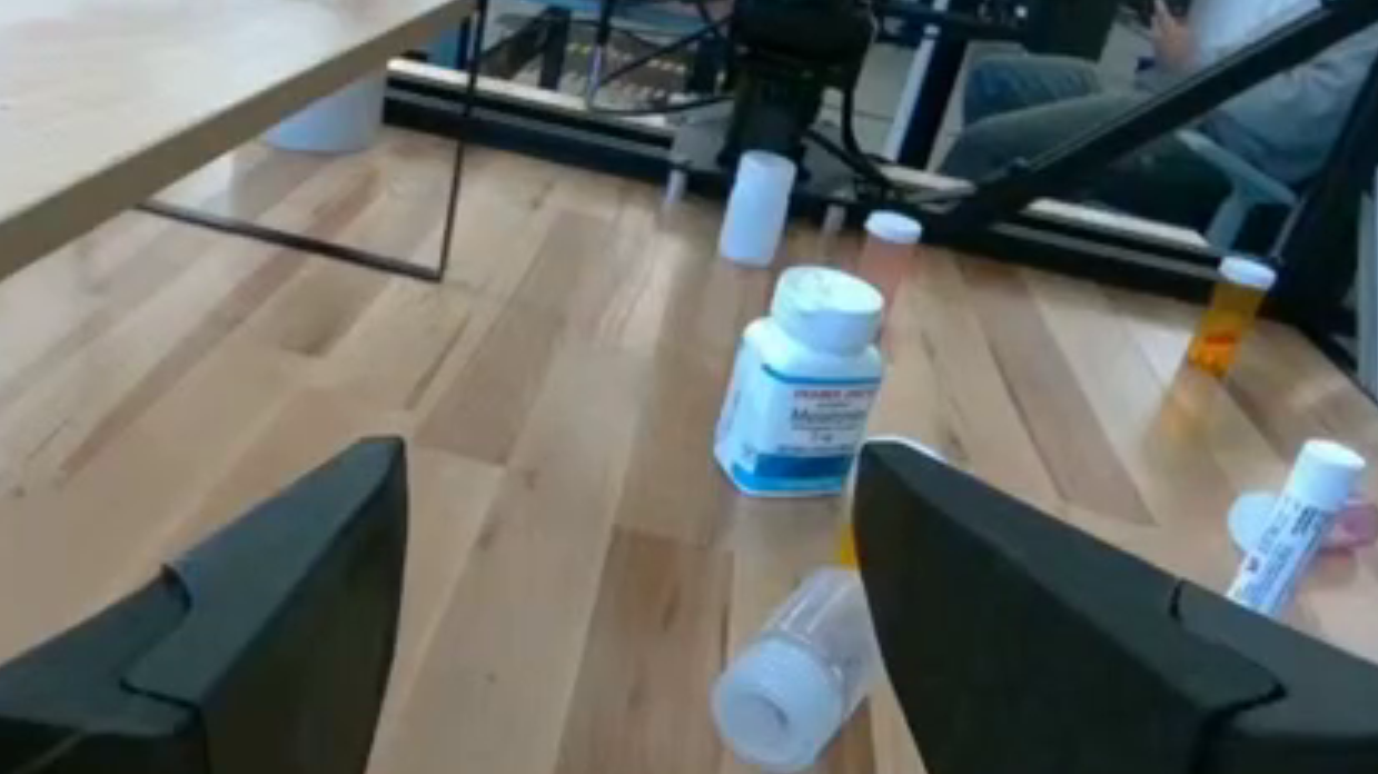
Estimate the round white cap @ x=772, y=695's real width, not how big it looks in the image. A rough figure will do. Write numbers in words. Thirty millimetres.
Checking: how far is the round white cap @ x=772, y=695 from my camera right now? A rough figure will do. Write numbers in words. Two hundred ninety millimetres.
